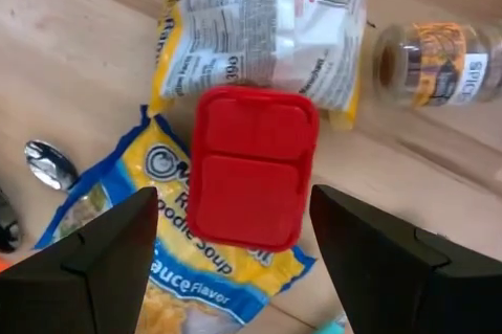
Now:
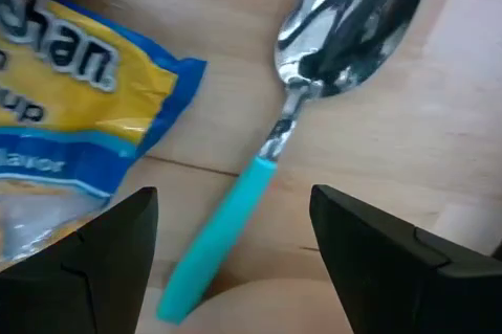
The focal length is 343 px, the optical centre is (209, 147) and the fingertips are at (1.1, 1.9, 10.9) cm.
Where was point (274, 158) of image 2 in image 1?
[342, 325]
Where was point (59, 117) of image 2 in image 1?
[237, 274]
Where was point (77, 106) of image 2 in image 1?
[248, 270]
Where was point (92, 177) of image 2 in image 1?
[239, 311]
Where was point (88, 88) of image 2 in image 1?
[258, 263]
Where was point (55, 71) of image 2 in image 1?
[245, 251]
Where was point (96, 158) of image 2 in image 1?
[246, 300]
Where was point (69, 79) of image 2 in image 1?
[252, 257]
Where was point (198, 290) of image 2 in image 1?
out of view
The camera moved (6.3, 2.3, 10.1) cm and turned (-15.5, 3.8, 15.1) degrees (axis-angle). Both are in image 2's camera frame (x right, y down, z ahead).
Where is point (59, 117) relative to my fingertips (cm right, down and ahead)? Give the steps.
Same point in image 1: (237, 274)
Lens distortion: small
Corrected for the turn = (237, 274) rotated by (15.5, -3.8, -15.1) degrees = (232, 169)
Disparity in x = 232 − 59 = 173 px
Pixels from centre = 232 − 209 = 23 px
Depth = (focal length × move right − pixels from centre × move ahead) ÷ disparity = (343 × 6.3 − 23 × 10.1) ÷ 173 = (2160.9 − 232.3) ÷ 173 = 1928.6 ÷ 173 = 11.1 cm
Right of the camera = (x − centre x) × depth ÷ focal length = (59 − 209) × 11.1 ÷ 343 = -4.9 cm
Down from the camera = (y − centre y) × depth ÷ focal length = (117 − 147) × 11.1 ÷ 343 = -1.0 cm
Offset = (right, down, depth) − fingertips = (-4.9, -1.0, 11.1) − (1.1, 1.9, 10.9) = (-6.0, -2.9, 0.2) cm
Between the fingers? no
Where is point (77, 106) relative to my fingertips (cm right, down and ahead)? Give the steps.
Same point in image 1: (248, 270)
Lens distortion: small
Corrected for the turn = (248, 270) rotated by (15.5, -3.8, -15.1) degrees = (241, 162)
Disparity in x = 241 − 77 = 164 px
Pixels from centre = 241 − 209 = 32 px
Depth = (focal length × move right − pixels from centre × move ahead) ÷ disparity = (343 × 6.3 − 32 × 10.1) ÷ 164 = (2160.9 − 323.2) ÷ 164 = 1837.7 ÷ 164 = 11.2 cm
Right of the camera = (x − centre x) × depth ÷ focal length = (77 − 209) × 11.2 ÷ 343 = -4.3 cm
Down from the camera = (y − centre y) × depth ÷ focal length = (106 − 147) × 11.2 ÷ 343 = -1.3 cm
Offset = (right, down, depth) − fingertips = (-4.3, -1.3, 11.2) − (1.1, 1.9, 10.9) = (-5.4, -3.2, 0.3) cm
Between the fingers? no
